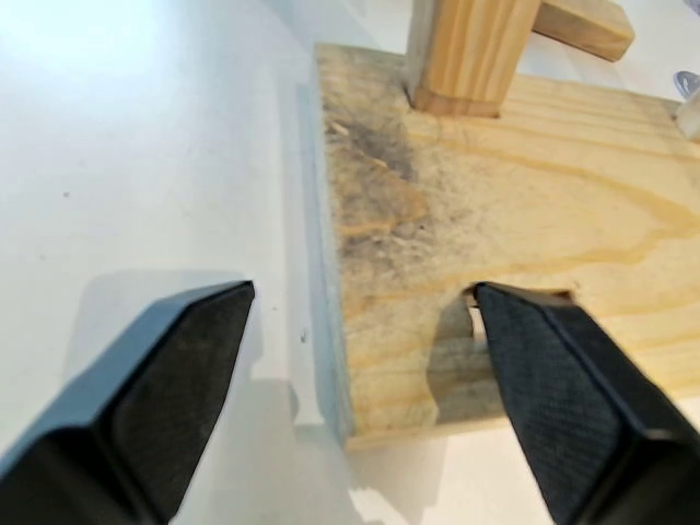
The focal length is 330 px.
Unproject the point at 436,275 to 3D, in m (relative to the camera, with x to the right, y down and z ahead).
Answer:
(0.025, -0.001, 0.102)

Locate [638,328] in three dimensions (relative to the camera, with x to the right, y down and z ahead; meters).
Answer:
(0.091, 0.016, 0.106)

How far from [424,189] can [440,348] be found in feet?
0.183

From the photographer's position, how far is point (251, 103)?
5.77 inches

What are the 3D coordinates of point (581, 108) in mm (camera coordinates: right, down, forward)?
(108, -81, 158)

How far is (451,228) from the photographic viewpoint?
0.363 feet

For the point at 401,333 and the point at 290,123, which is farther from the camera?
the point at 290,123

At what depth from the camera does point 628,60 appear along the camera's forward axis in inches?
9.30

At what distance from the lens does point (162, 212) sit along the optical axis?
0.117 metres

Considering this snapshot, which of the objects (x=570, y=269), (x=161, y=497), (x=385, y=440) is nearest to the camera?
(x=161, y=497)

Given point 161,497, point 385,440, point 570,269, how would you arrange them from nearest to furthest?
point 161,497, point 385,440, point 570,269

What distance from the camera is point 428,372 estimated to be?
0.088 m

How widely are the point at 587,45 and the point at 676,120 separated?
0.095m

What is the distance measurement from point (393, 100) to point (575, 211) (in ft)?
0.272

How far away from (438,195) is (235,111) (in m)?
0.095

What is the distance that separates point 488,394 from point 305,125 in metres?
0.128

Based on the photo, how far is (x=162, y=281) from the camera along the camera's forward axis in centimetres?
10.7

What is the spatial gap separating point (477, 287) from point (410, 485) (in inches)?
2.37

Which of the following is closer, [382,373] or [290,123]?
[382,373]

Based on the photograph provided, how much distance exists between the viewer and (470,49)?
12.5cm

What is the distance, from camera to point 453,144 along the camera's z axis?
128 mm

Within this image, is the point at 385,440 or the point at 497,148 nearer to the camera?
the point at 385,440

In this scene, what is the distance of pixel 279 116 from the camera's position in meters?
0.146
